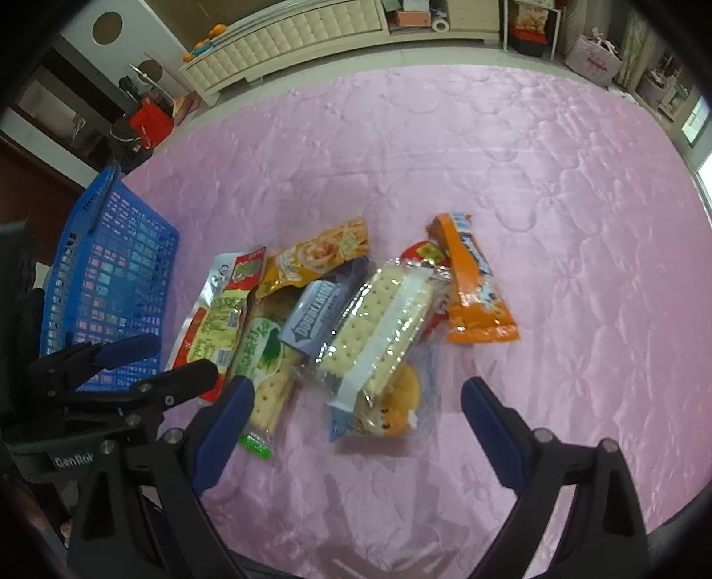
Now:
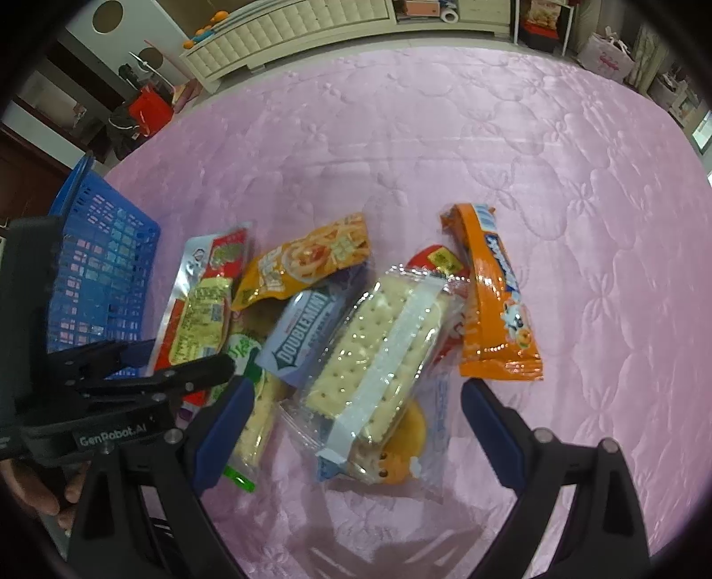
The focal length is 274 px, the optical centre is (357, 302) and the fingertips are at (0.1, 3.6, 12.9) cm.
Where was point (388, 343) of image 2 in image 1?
[386, 316]
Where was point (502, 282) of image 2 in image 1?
[476, 268]
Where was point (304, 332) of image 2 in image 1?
[317, 311]
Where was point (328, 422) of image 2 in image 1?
[338, 380]
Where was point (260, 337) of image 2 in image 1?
[279, 319]
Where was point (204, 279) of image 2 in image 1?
[226, 291]
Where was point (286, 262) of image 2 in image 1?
[302, 258]
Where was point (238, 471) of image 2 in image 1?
[256, 439]
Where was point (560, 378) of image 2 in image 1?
[536, 347]
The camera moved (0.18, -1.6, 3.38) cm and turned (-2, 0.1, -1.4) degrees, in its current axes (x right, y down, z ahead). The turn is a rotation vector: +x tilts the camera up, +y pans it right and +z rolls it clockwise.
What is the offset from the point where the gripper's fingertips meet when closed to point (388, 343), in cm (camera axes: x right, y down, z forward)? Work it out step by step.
Same point in image 1: (386, 316)
Lens distortion: small
With the camera's turn undone = (386, 316) rotated by (2, -0.1, 1.4) degrees = (385, 307)
Shift in y = 307 - 343 = -36 px
Pixels from centre = 307 - 302 = 5 px
Depth = (focal length * move down - pixels from centre * move ahead) / shift = (274 * (-1.6) - 5 * 3.38) / (-36) = (-438.4 - 16.9) / (-36) = -455.3 / (-36) = 12.6 cm
Right of the camera = (x - centre x) * depth / focal length = (388 - 357) * 12.6 / 274 = 1.4 cm
Down from the camera = (y - centre y) * depth / focal length = (343 - 302) * 12.6 / 274 = 1.9 cm
From the fingertips = (right, down, depth) - fingertips = (1.4, 1.9, 12.6) - (0.1, 3.6, 12.9) = (1.3, -1.7, -0.3) cm
Between the fingers? maybe
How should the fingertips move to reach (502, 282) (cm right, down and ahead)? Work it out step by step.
Same point in image 1: (476, 268)
Lens distortion: too large to triangulate
Estimated depth ~ 11.0 cm
Right of the camera ~ 6.5 cm
Down from the camera ~ -0.9 cm
From the fingertips = (right, down, depth) - fingertips = (6.5, -0.9, 11.0) - (0.1, 3.6, 12.9) = (6.4, -4.5, -1.9) cm
Between the fingers? no
